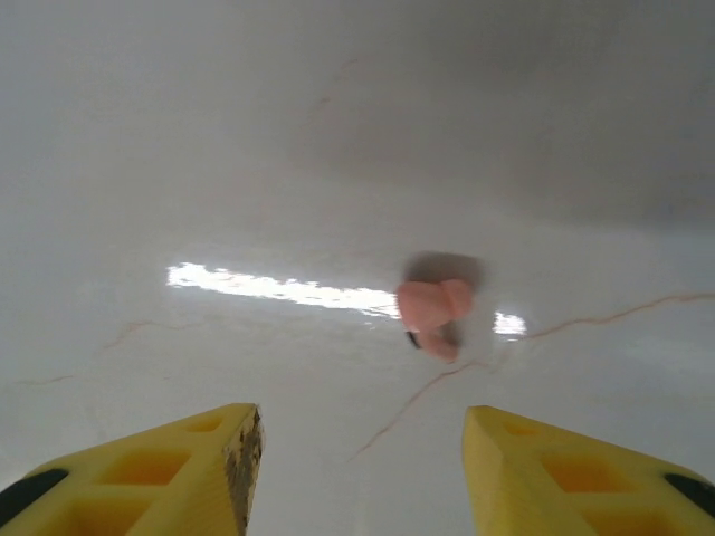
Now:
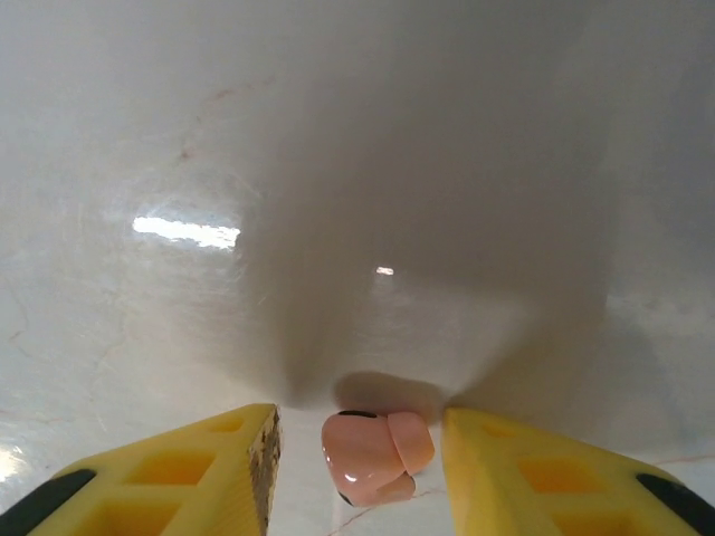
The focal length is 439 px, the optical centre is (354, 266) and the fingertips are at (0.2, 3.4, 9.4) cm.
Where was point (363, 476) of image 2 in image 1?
[426, 320]
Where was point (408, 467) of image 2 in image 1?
[458, 315]
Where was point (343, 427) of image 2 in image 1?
[411, 289]
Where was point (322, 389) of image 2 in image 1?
[393, 264]
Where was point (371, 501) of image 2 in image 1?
[432, 342]
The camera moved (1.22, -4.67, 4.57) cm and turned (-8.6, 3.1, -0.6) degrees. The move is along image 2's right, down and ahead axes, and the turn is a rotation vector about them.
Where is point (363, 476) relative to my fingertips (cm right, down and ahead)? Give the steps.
In image 1: (426, 320)
Lens distortion: small
Without the rotation = (426, 320) rotated by (8.6, -3.1, 0.6) degrees = (401, 254)
Parallax in y = 254 - 476 = -222 px
Pixels from centre = 254 - 266 = -12 px
Depth = (focal length * move down - pixels from centre * move ahead) / parallax = (439 * (-4.67) - (-12) * 4.57) / (-222) = (-2050.13 - (-54.84)) / (-222) = -1995.29 / (-222) = 9.0 cm
Right of the camera = (x - centre x) * depth / focal length = (363 - 354) * 9.0 / 439 = 0.2 cm
Down from the camera = (y - centre y) * depth / focal length = (476 - 266) * 9.0 / 439 = 4.3 cm
Offset = (right, down, depth) - fingertips = (0.2, 4.3, 9.0) - (0.2, 3.4, 9.4) = (0.0, 0.9, -0.4) cm
Is that point where the fingertips would close? yes
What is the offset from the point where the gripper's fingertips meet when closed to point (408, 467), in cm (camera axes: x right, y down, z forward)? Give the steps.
In image 1: (458, 315)
Lens distortion: small
Without the rotation = (458, 315) rotated by (8.6, -3.1, 0.6) degrees = (432, 250)
Parallax in y = 250 - 467 = -217 px
Pixels from centre = 250 - 266 = -16 px
Depth = (focal length * move down - pixels from centre * move ahead) / parallax = (439 * (-4.67) - (-16) * 4.57) / (-217) = (-2050.13 - (-73.12)) / (-217) = -1977.01 / (-217) = 9.1 cm
Right of the camera = (x - centre x) * depth / focal length = (408 - 354) * 9.1 / 439 = 1.1 cm
Down from the camera = (y - centre y) * depth / focal length = (467 - 266) * 9.1 / 439 = 4.2 cm
Offset = (right, down, depth) - fingertips = (1.1, 4.2, 9.1) - (0.2, 3.4, 9.4) = (0.9, 0.8, -0.3) cm
Is that point where the fingertips would close? yes
